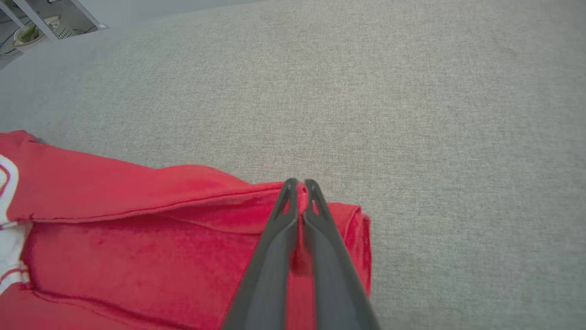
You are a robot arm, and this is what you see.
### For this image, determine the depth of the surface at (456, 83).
7.4 inches

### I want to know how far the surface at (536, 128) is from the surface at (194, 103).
11.7 inches

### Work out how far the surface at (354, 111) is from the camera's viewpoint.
7.6 inches

